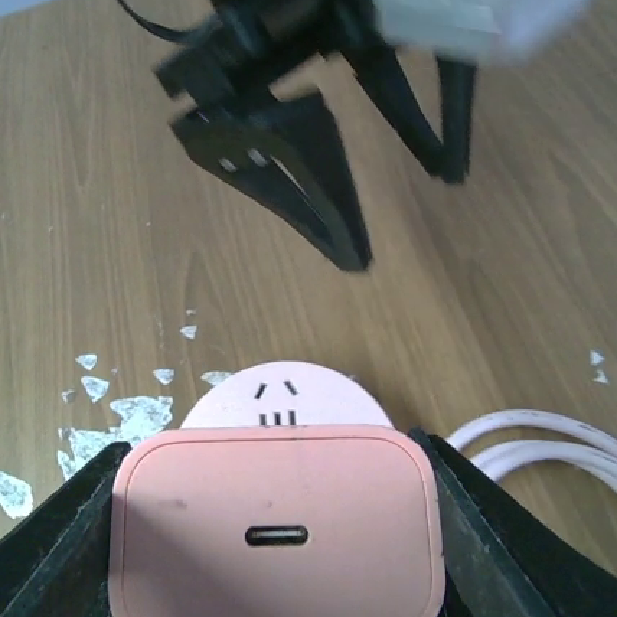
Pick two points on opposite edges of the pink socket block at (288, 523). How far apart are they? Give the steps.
Actual size ≈ 4.3 cm
Edge pixels: (113, 523), (438, 523)
Size in pixels = 438 − 113 = 325 px
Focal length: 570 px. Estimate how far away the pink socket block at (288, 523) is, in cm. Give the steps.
Distance = focal length × actual size ÷ size in pixels = 570 × 4.3 ÷ 325 = 7.5 cm
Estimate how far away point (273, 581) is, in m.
0.071
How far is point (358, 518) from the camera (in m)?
0.073
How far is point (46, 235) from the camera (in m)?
0.363
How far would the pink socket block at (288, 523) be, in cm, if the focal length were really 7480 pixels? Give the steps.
Distance = focal length × actual size ÷ size in pixels = 7480 × 4.3 ÷ 325 = 99.0 cm
